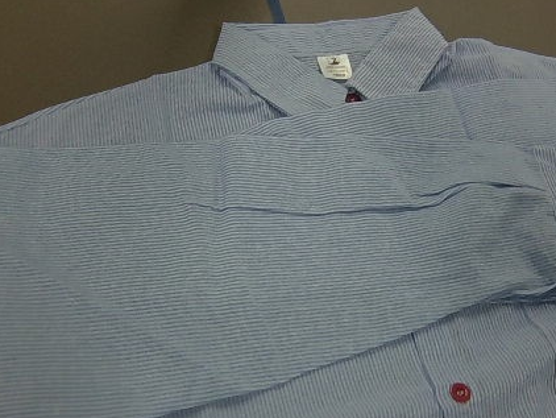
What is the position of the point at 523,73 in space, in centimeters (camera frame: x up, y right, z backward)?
(11.6, 20.9, -52.0)

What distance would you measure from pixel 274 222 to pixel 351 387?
120mm

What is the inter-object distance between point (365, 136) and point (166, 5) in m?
0.193

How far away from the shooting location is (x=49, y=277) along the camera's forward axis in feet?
1.259

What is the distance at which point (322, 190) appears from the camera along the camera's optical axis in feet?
1.412

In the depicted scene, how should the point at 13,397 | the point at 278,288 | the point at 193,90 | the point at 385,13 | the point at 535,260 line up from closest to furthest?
the point at 13,397 → the point at 278,288 → the point at 535,260 → the point at 193,90 → the point at 385,13

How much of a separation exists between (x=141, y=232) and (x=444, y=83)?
0.275 m

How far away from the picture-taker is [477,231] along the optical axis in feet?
1.408

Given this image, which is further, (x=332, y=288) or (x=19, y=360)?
(x=332, y=288)

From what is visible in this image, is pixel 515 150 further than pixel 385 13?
No

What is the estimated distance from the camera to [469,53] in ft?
1.712

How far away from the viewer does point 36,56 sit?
1.535ft

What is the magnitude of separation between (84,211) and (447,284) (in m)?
0.244

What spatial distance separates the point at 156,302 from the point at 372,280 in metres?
0.138

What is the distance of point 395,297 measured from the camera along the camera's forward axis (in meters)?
0.393

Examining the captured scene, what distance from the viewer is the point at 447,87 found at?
1.654 feet

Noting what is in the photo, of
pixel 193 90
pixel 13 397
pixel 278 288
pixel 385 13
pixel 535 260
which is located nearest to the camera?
pixel 13 397

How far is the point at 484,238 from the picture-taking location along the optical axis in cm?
42.7

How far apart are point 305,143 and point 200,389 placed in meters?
0.194

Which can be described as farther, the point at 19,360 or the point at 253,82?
the point at 253,82

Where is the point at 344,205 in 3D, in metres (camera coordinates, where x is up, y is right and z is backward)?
(0.003, 0.046, -0.425)

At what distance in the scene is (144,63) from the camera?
47.6 centimetres

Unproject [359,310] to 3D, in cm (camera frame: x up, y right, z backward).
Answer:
(-6.5, 5.2, -38.7)
